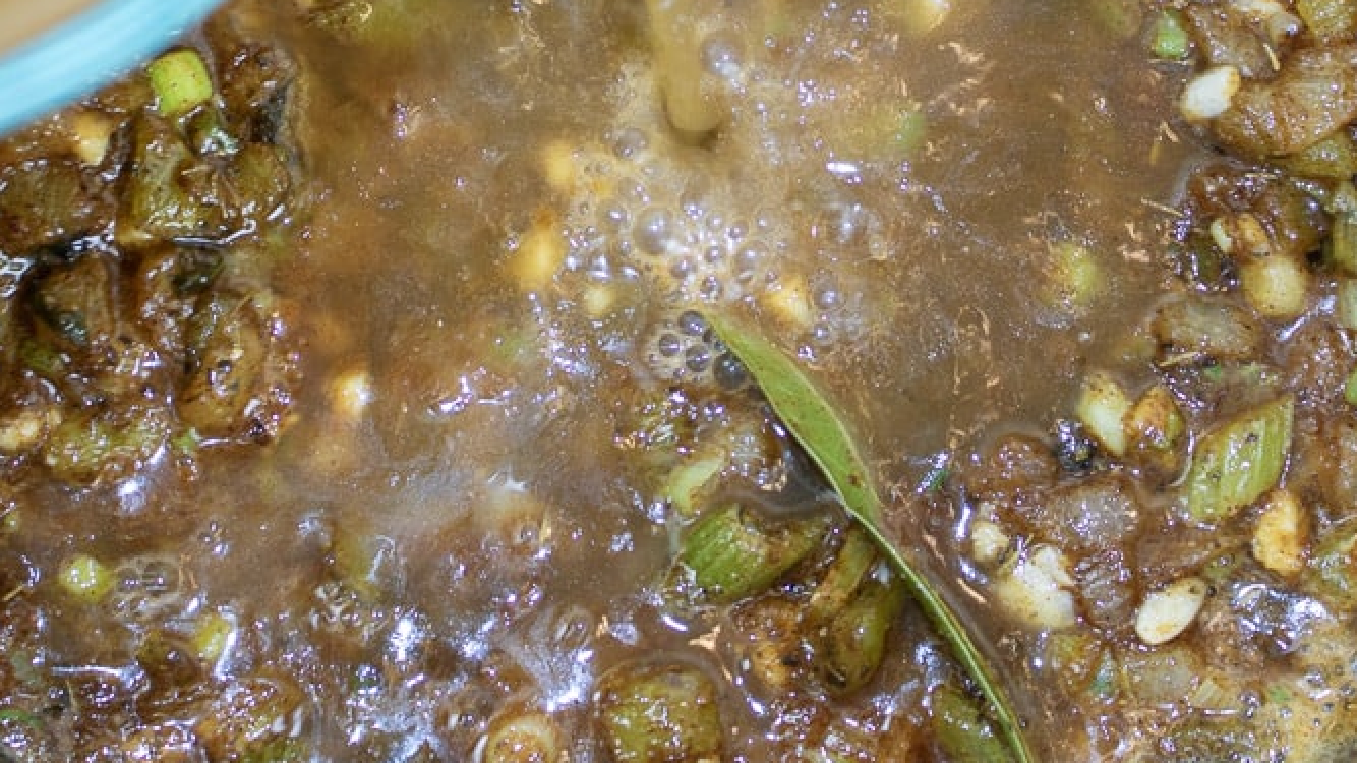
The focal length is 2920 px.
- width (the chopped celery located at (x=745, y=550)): 11 millimeters.
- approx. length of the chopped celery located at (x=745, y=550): 18 millimeters.
